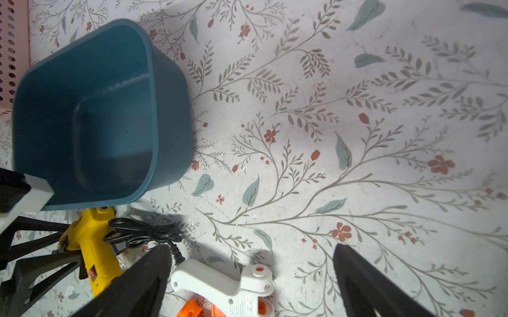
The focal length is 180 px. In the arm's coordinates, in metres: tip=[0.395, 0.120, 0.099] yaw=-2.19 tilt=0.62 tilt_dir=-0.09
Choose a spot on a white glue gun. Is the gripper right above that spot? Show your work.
White glue gun: at (235, 296)
Going straight down, the gripper lands at: (282, 214)
Gap right in the image ≈ -0.041 m
Gap up in the image ≈ -0.071 m
Image right, in the arm's axes = (cos(yaw), sin(yaw)) = (cos(-2.19), sin(-2.19)) = (-0.580, -0.814)
Image up, in the arm's axes = (-sin(yaw), cos(yaw)) = (0.814, -0.580)
Move = gap right × image right + gap up × image up = -0.041 × (-0.580, -0.814) + (-0.071) × (0.814, -0.580) = (-0.034, 0.075) m
Goal = tip + move = (0.395, 0.120) + (-0.034, 0.075) = (0.361, 0.195) m
Length of the move = √((-0.034)² + 0.075²) = 0.082 m
Lined up (within 0.02 m)? 0.082 ≥ 0.02, so no
